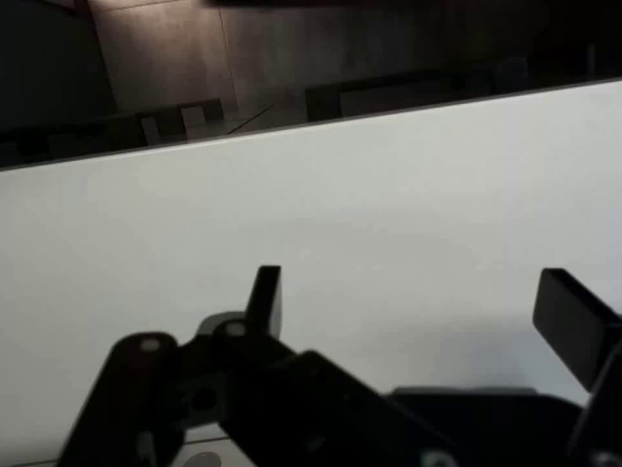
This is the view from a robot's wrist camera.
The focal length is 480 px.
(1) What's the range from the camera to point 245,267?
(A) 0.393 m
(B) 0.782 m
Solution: A
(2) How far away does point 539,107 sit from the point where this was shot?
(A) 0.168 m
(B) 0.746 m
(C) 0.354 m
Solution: C
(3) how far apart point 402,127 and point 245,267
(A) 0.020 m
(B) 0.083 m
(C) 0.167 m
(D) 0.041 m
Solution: C
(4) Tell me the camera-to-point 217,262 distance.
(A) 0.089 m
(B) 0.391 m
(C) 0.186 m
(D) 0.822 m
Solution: B
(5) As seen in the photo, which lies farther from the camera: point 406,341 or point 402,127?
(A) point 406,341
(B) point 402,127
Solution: A
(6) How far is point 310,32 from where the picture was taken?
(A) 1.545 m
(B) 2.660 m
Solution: A
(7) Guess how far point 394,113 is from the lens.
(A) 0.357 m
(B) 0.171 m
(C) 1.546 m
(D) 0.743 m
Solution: A
